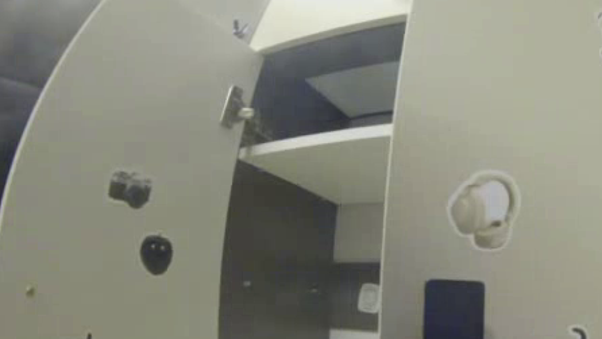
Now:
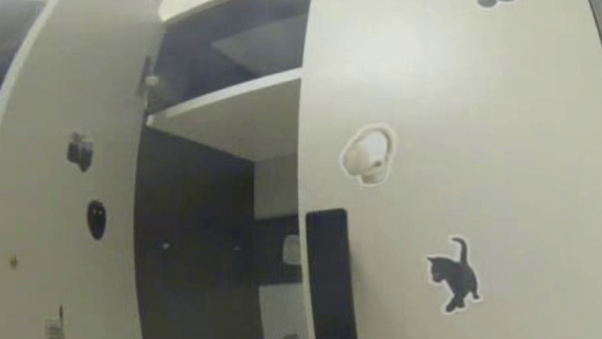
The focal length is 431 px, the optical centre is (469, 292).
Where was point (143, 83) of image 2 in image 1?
[234, 114]
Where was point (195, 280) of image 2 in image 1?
[270, 318]
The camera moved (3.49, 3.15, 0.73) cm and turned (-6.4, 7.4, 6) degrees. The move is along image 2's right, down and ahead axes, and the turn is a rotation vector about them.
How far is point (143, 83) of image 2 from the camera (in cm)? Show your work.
Same point in image 1: (234, 114)
Lens distortion: too large to triangulate
Depth by eye ≈ 34.7 cm
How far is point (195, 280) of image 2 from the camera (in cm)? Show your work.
Same point in image 1: (270, 318)
Lens distortion: too large to triangulate
Depth by eye ≈ 49.5 cm
